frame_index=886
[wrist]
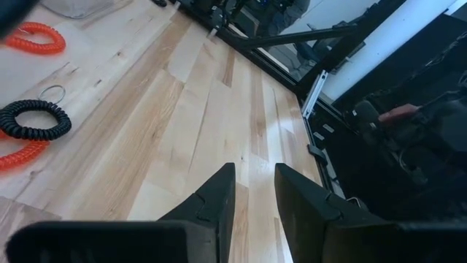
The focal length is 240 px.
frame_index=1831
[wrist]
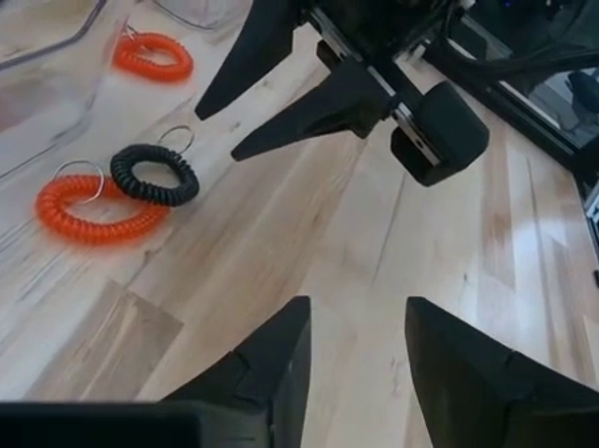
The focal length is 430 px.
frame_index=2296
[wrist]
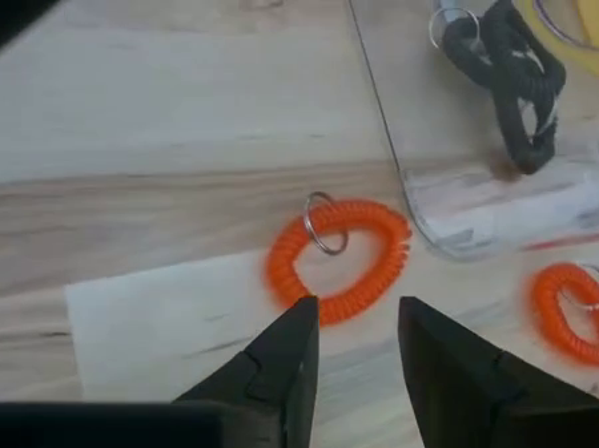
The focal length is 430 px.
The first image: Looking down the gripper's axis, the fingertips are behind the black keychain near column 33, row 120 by 4 inches.
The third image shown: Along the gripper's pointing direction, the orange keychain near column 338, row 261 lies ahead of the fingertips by 2 inches.
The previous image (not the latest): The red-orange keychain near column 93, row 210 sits 7 inches from the gripper's fingertips.
